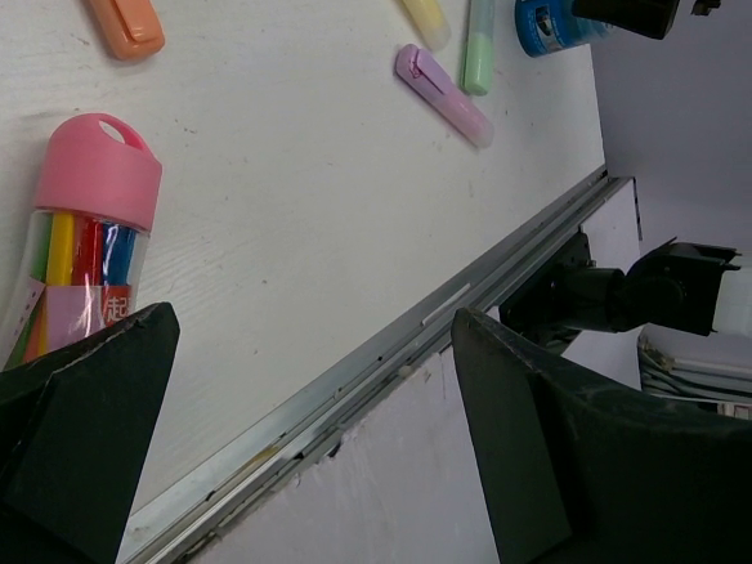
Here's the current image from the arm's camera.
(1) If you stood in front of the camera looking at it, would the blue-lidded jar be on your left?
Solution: yes
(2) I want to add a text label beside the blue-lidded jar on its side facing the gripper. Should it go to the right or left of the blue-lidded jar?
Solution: left
